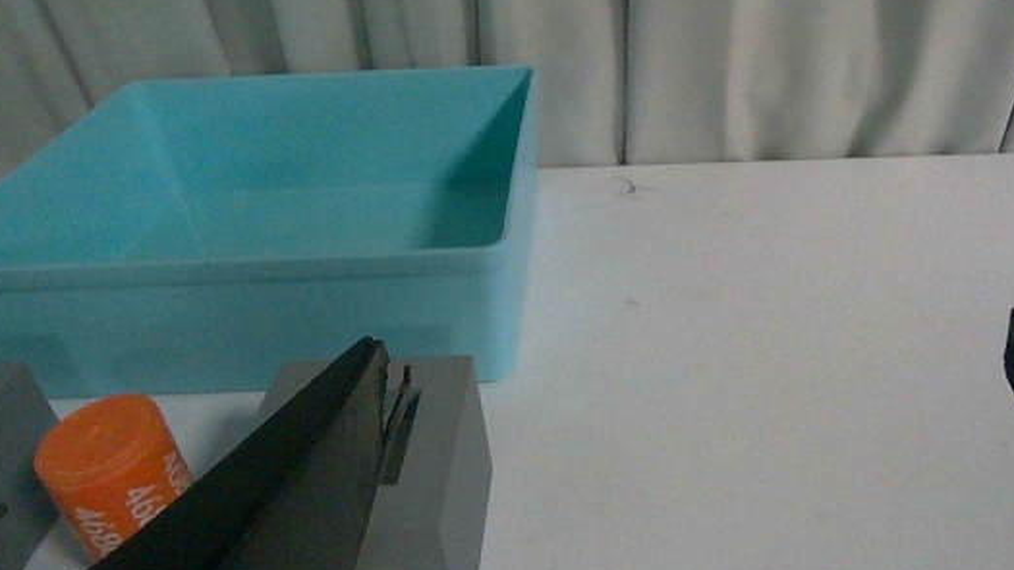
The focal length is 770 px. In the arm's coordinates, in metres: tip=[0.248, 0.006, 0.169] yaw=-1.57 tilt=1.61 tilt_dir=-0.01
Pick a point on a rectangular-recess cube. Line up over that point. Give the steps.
Rectangular-recess cube: pixel (435, 499)
Going straight down, the gripper lands: below the image
Offset right in the image ~ -0.078 m
Offset up in the image ~ 0.119 m
Image right, in the arm's axes = (cos(yaw), sin(yaw)) = (cos(-1.57), sin(-1.57)) = (0.001, -1.000)
Image up, in the arm's axes = (-sin(yaw), cos(yaw)) = (1.000, 0.001)
Move = offset right * image right + offset up * image up = -0.078 * (0.001, -1.000) + 0.119 * (1.000, 0.001) = (0.119, 0.078) m
New position = tip + move = (0.248, 0.006) + (0.119, 0.078) = (0.367, 0.084) m
Length of the move = sqrt(0.119**2 + 0.078**2) = 0.142 m
Lined up before the move (within 0.02 m)? 0.142 >= 0.02, so no
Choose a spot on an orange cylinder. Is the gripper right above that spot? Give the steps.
Orange cylinder: pixel (112, 470)
Going straight down, the gripper lands: below the image
Offset right in the image ~ -0.212 m
Offset up in the image ~ 0.137 m
Image right, in the arm's axes = (cos(yaw), sin(yaw)) = (cos(-1.57), sin(-1.57)) = (0.001, -1.000)
Image up, in the arm's axes = (-sin(yaw), cos(yaw)) = (1.000, 0.001)
Move = offset right * image right + offset up * image up = -0.212 * (0.001, -1.000) + 0.137 * (1.000, 0.001) = (0.137, 0.212) m
New position = tip + move = (0.248, 0.006) + (0.137, 0.212) = (0.385, 0.218) m
Length of the move = sqrt(0.137**2 + 0.212**2) = 0.252 m
Lined up (within 0.02 m)? 0.252 >= 0.02, so no
